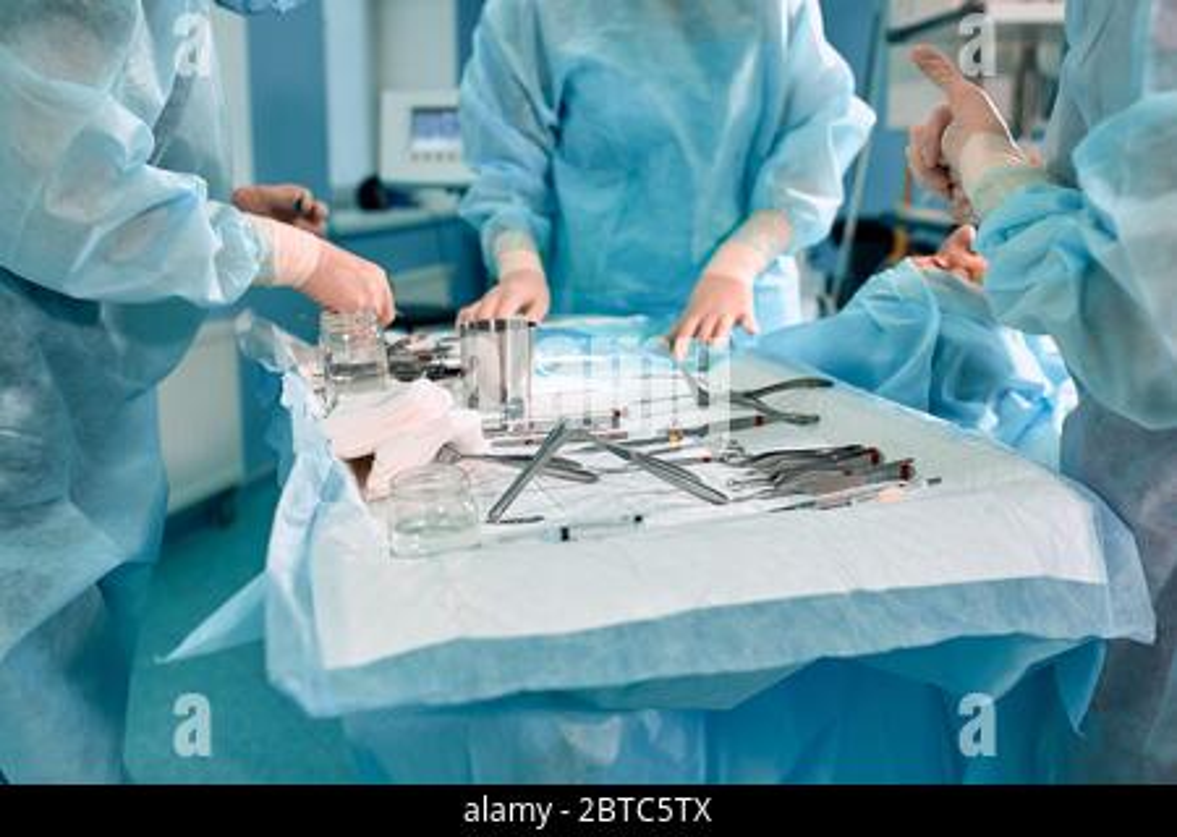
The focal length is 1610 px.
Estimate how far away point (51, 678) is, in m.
1.622
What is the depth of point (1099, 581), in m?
1.359
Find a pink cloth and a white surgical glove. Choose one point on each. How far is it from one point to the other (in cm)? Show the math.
Pink cloth: at (385, 419), depth ≈ 150.1 cm
White surgical glove: at (966, 142), depth ≈ 165.0 cm
Gap across the image ≈ 64.4 cm
Depth gap = 165.0 - 150.1 = 14.9 cm
Distance = √(gap across the image² + depth gap²) = √(64.4² + 14.9²) = 66.1 cm
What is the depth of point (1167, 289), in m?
1.294
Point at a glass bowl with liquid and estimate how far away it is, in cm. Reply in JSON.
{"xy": [432, 513], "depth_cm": 133.4}
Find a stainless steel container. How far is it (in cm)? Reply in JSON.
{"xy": [498, 367], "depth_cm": 177.4}
